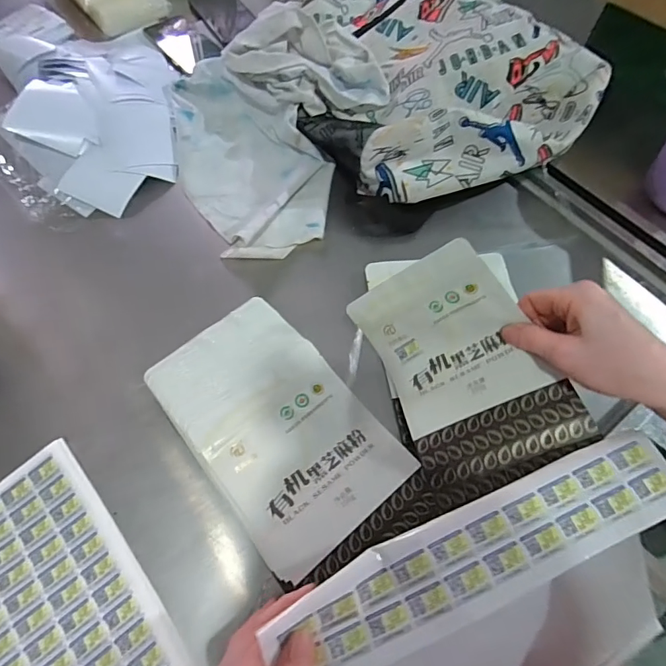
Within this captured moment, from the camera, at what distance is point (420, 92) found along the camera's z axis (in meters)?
0.57

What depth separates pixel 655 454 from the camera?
0.32 metres

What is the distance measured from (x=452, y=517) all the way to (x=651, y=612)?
21.8 centimetres

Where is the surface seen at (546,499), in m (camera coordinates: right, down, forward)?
(0.143, 0.111, 0.316)

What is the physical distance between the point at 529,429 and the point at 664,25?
0.62 meters

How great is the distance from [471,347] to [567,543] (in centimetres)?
17.3

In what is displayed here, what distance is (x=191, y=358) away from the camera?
439 mm

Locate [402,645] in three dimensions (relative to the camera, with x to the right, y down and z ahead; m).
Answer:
(0.042, 0.191, 0.290)

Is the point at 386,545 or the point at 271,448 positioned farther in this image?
the point at 271,448

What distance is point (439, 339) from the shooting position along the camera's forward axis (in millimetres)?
434

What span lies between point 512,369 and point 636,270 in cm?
26.3

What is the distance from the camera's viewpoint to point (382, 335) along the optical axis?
452mm

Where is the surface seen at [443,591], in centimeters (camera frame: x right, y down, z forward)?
(6.9, 16.1, 29.6)

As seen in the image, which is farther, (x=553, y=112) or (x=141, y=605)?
(x=553, y=112)

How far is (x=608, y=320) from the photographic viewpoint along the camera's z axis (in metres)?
0.34

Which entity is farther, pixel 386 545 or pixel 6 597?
pixel 6 597

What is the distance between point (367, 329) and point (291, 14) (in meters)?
0.46

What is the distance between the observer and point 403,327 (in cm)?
44.2

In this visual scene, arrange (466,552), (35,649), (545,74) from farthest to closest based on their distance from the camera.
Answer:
(545,74) > (35,649) > (466,552)

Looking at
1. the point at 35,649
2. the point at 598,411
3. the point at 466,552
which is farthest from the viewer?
the point at 598,411

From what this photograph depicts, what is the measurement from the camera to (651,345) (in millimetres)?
321

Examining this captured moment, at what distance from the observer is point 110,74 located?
0.62m

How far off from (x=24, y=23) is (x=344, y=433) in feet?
2.73
